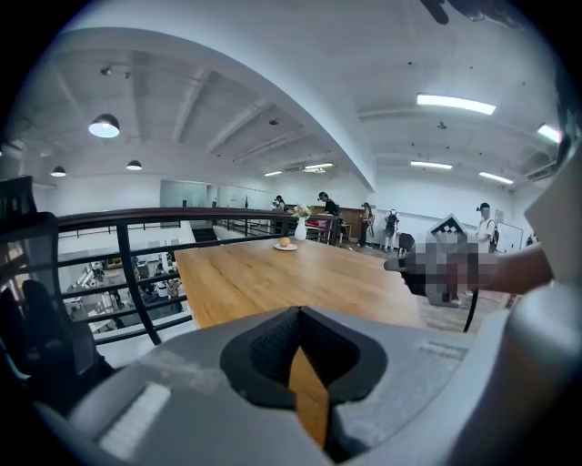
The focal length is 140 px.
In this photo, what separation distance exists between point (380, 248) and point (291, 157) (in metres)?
5.072

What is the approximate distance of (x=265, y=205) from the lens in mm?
6398

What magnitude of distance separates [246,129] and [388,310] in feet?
17.267

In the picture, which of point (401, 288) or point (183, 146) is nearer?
point (401, 288)

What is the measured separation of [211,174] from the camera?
529.6 cm

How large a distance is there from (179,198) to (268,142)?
14.036ft

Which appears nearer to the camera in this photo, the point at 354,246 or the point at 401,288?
the point at 401,288

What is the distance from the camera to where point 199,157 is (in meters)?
4.743

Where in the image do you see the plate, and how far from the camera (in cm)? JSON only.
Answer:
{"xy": [285, 246], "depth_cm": 90.7}

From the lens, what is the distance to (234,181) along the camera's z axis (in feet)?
19.627

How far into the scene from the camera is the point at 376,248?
15.031 ft

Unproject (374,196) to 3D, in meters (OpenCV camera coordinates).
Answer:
(2.986, -1.479, 4.630)

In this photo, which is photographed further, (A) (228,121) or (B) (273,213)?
(A) (228,121)

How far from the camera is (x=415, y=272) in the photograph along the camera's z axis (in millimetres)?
219

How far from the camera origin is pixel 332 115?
1.643 meters

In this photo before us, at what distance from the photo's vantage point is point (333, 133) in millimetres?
1703

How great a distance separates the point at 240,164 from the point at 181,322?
22.858 ft

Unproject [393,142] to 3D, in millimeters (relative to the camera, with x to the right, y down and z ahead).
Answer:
(2837, -2680, 2990)
